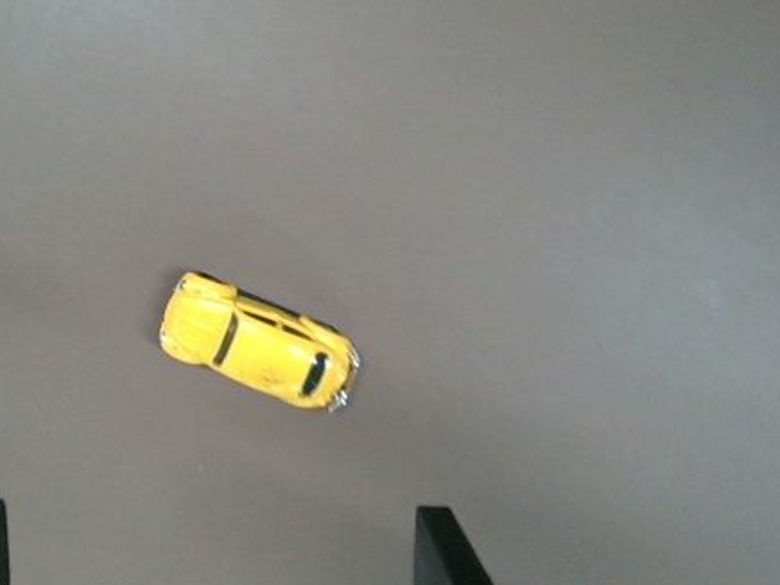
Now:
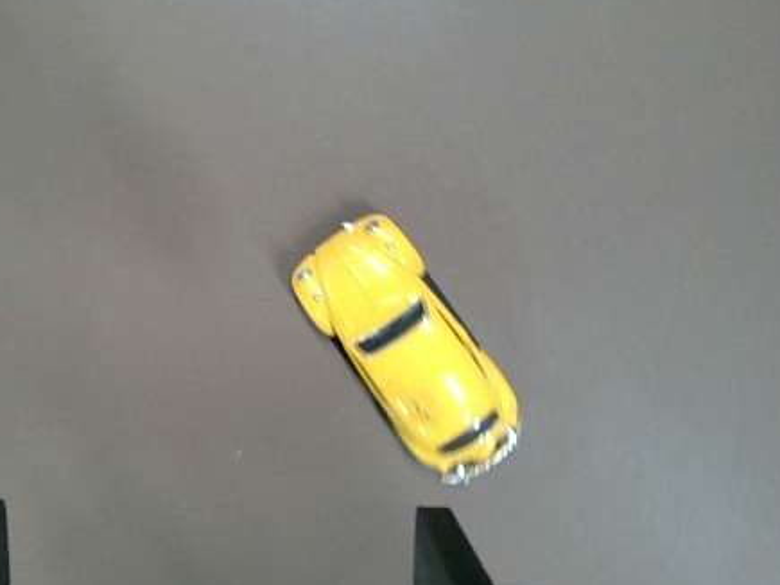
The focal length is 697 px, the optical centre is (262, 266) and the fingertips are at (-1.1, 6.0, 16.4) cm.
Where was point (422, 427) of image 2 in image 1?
[276, 388]
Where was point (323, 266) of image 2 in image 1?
[170, 326]
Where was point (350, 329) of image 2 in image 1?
[205, 354]
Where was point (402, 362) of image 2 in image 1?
[241, 357]
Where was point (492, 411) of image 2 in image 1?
[320, 352]
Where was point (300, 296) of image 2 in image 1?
[167, 351]
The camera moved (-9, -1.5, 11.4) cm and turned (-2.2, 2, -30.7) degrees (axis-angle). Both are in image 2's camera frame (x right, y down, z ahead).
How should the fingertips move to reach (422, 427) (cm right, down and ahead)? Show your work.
In image 1: (276, 388)
Lens distortion: small
Corrected for the turn = (276, 388) rotated by (2.2, -2, 30.7) degrees = (196, 346)
Disparity in x = 196 - 422 = -226 px
Pixels from centre = 196 - 262 = -66 px
Depth = (focal length × move right - pixels from centre × move ahead) / disparity = (697 × (-9) - (-66) × 11.4) / (-226) = (-6273 - (-752.4)) / (-226) = -5520.6 / (-226) = 24.4 cm
Right of the camera = (x - centre x) × depth / focal length = (422 - 262) × 24.4 / 697 = 5.6 cm
Down from the camera = (y - centre y) × depth / focal length = (427 - 266) × 24.4 / 697 = 5.6 cm
Offset = (right, down, depth) - fingertips = (5.6, 5.6, 24.4) - (-1.1, 6.0, 16.4) = (6.7, -0.4, 8.0) cm
Would the fingertips close on that exact spot? no
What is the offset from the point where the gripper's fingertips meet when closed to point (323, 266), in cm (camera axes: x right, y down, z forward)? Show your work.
In image 1: (170, 326)
Lens distortion: small
Corrected for the turn = (170, 326) rotated by (2.2, -2, 30.7) degrees = (136, 239)
Disparity in x = 136 - 323 = -187 px
Pixels from centre = 136 - 262 = -126 px
Depth = (focal length × move right - pixels from centre × move ahead) / disparity = (697 × (-9) - (-126) × 11.4) / (-187) = (-6273 - (-1436.4)) / (-187) = -4836.6 / (-187) = 25.9 cm
Right of the camera = (x - centre x) × depth / focal length = (323 - 262) × 25.9 / 697 = 2.3 cm
Down from the camera = (y - centre y) × depth / focal length = (266 - 266) × 25.9 / 697 = 0.0 cm
Offset = (right, down, depth) - fingertips = (2.3, 0.0, 25.9) - (-1.1, 6.0, 16.4) = (3.4, -6.0, 9.5) cm
Would the fingertips close on that exact spot? no
